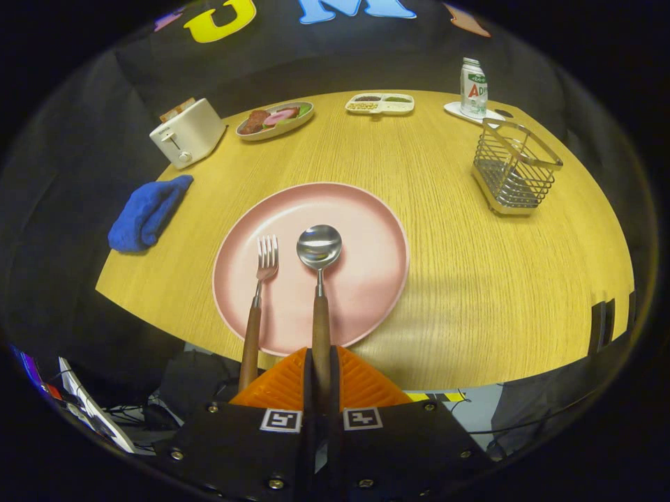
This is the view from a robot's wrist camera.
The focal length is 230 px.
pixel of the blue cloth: (146,213)
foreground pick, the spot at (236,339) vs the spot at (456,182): the spot at (236,339)
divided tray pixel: (380,104)
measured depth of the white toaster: 382 millimetres
